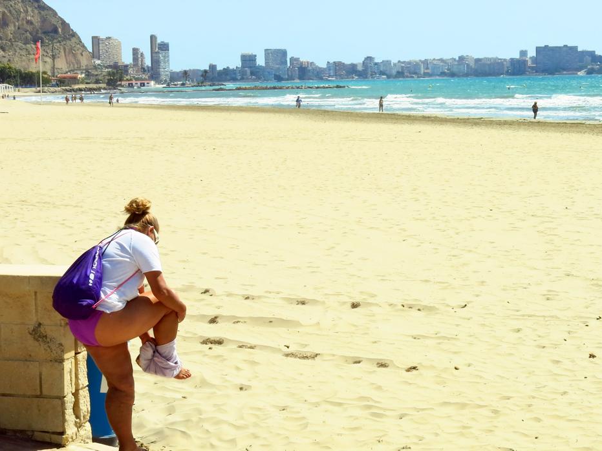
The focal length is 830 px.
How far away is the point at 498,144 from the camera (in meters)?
23.5

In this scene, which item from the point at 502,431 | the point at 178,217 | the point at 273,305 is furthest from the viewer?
the point at 178,217

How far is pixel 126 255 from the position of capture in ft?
12.1

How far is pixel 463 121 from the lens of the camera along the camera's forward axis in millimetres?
37580

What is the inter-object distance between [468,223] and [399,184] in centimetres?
379

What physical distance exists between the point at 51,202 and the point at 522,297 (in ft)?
25.2

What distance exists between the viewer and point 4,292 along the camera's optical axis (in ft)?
13.7

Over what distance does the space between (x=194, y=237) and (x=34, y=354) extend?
19.0 feet

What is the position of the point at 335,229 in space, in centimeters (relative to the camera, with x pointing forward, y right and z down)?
(1050, 44, 5)

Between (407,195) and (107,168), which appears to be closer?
(407,195)

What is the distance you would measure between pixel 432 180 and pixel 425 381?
994 cm

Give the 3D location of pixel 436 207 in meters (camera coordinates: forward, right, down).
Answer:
(12.17, 2.00, -0.27)

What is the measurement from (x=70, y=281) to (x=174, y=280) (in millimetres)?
4272

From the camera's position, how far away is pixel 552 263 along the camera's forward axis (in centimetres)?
864

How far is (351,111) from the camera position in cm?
5378

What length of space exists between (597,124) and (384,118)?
11.3 m

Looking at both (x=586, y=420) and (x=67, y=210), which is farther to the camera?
(x=67, y=210)

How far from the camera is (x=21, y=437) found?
4301mm

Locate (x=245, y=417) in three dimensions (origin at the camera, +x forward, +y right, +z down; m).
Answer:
(4.91, -0.33, 1.14)

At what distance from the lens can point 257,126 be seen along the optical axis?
33.8 metres

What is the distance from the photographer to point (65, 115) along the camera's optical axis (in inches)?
1710

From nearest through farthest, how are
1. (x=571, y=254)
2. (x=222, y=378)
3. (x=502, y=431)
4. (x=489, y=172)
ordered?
(x=502, y=431) → (x=222, y=378) → (x=571, y=254) → (x=489, y=172)
